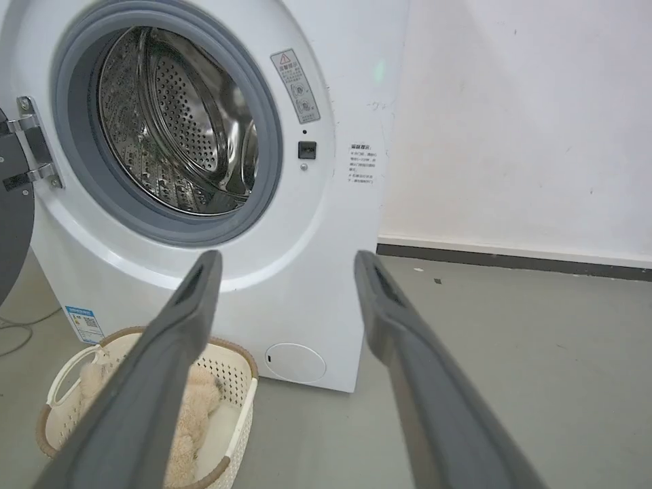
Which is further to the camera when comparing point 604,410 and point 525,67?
point 525,67

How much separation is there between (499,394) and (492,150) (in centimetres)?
55.5

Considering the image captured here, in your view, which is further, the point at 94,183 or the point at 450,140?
the point at 450,140

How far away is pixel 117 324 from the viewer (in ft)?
2.040

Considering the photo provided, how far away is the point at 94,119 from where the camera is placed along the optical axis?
476mm

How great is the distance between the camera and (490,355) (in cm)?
76.9

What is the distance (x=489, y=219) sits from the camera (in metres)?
0.960

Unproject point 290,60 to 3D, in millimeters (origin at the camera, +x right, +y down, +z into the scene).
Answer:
(-40, -203, 363)

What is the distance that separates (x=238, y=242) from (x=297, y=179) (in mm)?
143

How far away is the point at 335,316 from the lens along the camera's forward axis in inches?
21.04

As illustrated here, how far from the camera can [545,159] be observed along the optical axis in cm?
86.4

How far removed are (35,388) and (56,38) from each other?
678mm

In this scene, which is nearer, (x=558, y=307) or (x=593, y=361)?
(x=593, y=361)

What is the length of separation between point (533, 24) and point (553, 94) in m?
0.157

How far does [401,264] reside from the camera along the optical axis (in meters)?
1.041

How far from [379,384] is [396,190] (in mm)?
503

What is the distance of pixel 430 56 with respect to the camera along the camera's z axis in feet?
2.516

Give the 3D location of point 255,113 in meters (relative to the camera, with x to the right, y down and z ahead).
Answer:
(-0.085, -0.158, 0.392)

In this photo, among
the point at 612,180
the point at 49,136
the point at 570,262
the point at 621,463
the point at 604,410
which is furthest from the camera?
the point at 570,262

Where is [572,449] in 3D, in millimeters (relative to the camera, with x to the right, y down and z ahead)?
(420, 351, 606)

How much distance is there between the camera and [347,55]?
0.340 meters

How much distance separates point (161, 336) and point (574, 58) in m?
0.971

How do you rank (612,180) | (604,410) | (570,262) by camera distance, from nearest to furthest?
(604,410), (612,180), (570,262)
